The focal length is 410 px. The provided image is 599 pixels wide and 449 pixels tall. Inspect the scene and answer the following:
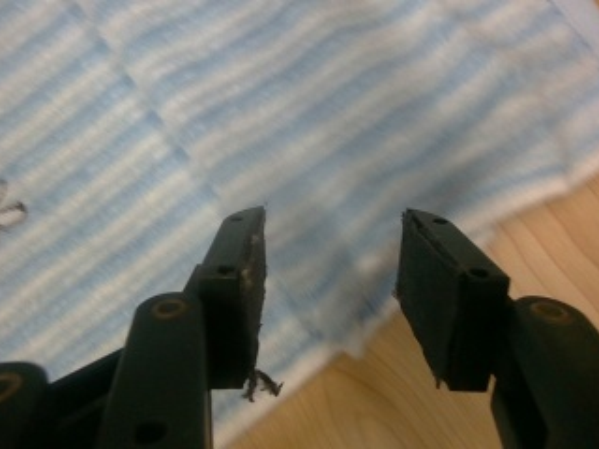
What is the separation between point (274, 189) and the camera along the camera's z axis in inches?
6.53

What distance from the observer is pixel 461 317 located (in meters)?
0.077

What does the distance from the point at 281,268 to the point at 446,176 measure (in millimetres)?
77

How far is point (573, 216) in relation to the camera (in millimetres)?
167

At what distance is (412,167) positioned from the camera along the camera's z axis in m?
0.167

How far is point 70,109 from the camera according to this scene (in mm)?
167

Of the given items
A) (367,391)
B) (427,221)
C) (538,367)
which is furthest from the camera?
(367,391)

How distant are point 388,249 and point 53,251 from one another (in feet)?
0.447

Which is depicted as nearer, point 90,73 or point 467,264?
point 467,264

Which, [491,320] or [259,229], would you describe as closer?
[491,320]

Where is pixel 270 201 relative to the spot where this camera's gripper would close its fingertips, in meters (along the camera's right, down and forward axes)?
(-0.019, -0.016, 0.053)

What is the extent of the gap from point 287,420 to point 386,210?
3.64 inches

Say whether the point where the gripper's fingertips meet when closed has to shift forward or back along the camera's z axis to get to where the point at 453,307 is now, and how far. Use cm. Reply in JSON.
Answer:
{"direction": "back", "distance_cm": 3.5}

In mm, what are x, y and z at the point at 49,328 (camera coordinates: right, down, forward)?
(-101, 42, 162)

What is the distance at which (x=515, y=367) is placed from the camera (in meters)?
0.070

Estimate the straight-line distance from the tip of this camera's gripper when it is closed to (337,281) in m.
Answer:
0.055

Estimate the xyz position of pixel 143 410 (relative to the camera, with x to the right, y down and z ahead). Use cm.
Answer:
(-2.0, 2.4, 5.1)

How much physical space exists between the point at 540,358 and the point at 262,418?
0.125m

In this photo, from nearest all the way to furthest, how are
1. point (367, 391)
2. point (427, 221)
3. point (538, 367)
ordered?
point (538, 367), point (427, 221), point (367, 391)

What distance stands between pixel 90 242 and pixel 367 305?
11.5 centimetres

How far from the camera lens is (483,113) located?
169 mm

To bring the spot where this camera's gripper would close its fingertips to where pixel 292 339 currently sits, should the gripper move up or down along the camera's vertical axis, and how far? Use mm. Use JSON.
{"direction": "down", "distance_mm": 39}

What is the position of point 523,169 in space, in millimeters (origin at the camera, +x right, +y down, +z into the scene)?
(92, -23, 168)

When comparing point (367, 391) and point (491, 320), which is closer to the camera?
point (491, 320)

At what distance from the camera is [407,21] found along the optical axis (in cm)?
17.1

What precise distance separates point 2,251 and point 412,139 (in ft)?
0.572

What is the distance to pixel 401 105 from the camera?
0.169 meters
